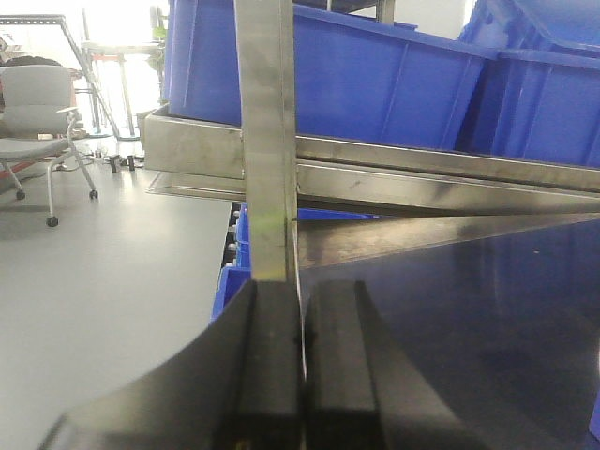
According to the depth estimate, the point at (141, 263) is 189.4 cm from the camera.
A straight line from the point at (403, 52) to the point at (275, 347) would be 63.3 cm long.
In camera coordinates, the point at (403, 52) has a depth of 65.2 cm.
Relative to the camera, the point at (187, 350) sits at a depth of 8.5 cm.
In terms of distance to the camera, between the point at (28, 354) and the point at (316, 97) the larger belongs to the point at (28, 354).
